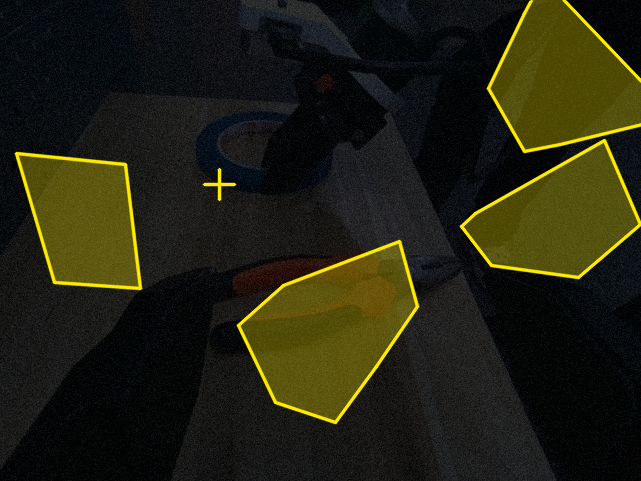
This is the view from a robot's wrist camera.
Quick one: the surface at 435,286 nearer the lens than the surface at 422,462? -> No
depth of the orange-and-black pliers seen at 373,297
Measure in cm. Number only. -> 21.8
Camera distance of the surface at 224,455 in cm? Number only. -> 16.9
